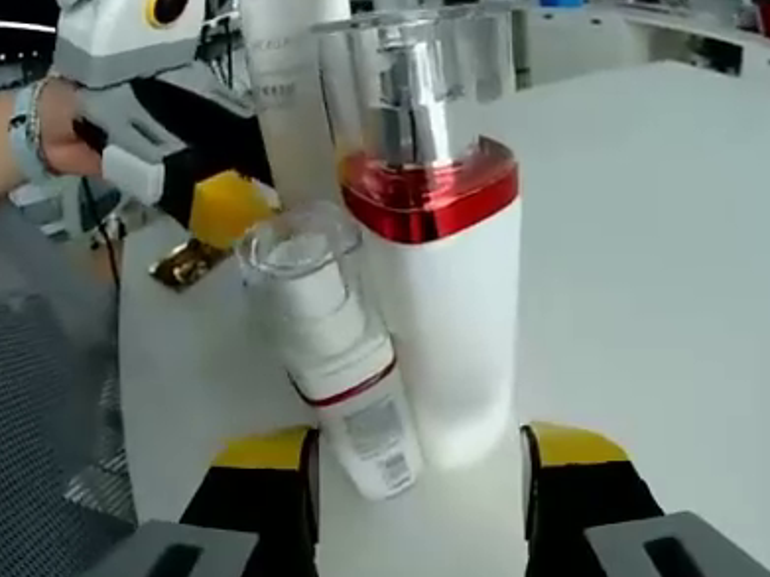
How far should the jaws open to grab the small bottle at (296, 256)? Answer in a sentence. I'd put it at 2.7 cm.
